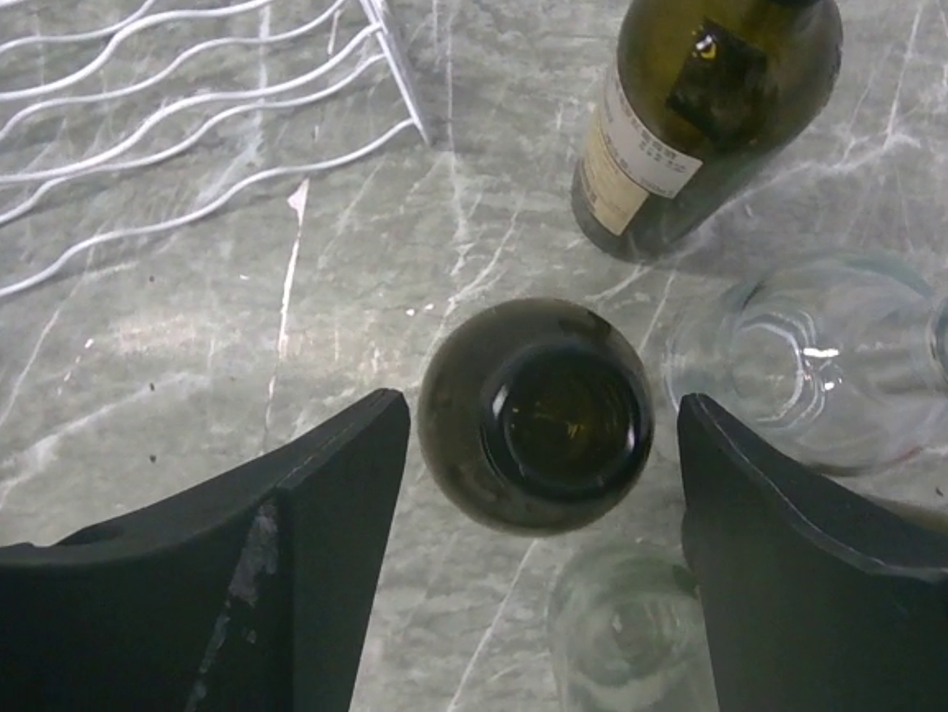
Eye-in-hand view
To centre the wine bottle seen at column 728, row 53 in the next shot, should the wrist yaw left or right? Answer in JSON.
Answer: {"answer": "right"}
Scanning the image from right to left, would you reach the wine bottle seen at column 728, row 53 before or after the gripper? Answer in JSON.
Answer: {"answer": "before"}
